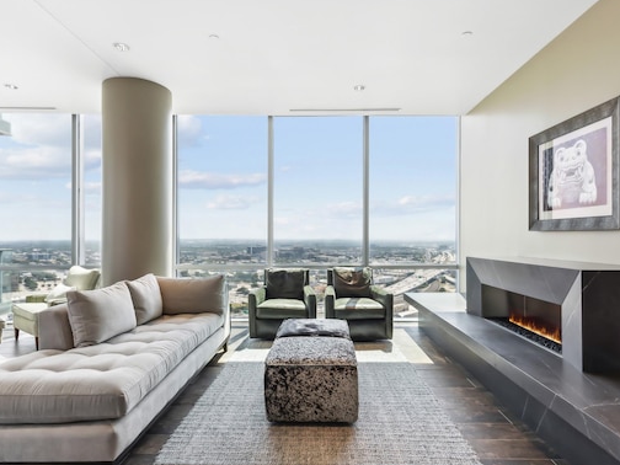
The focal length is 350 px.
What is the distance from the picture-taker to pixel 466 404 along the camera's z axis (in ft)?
8.55

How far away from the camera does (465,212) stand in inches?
196

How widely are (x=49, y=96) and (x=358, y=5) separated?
13.1ft

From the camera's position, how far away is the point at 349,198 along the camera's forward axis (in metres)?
5.20

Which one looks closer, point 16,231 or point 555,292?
point 555,292

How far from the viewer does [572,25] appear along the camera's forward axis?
2.78 meters

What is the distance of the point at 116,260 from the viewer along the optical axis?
13.3 feet

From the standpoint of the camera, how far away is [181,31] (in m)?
3.06

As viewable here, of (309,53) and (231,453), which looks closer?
(231,453)

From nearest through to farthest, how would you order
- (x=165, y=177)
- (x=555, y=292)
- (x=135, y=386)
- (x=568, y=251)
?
(x=135, y=386), (x=555, y=292), (x=568, y=251), (x=165, y=177)

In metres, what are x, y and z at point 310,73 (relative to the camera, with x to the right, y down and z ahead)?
(0.02, -1.68, 3.76)

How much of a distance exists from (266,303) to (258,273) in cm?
92

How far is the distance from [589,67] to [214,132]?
4418 mm

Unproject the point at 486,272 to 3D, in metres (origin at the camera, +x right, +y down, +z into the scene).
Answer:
(1.74, 0.39, 3.40)

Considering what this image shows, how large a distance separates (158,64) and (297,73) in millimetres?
1399

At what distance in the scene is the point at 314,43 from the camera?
318 cm

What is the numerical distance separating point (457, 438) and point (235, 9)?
3.39m

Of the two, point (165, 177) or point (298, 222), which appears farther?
point (298, 222)

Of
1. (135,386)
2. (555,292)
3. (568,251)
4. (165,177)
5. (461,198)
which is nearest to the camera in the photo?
(135,386)

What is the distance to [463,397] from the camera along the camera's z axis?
8.89 feet

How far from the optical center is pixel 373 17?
9.17 feet

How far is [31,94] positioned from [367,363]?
16.4 feet

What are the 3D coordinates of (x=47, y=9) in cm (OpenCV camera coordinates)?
(-201, -172, 284)
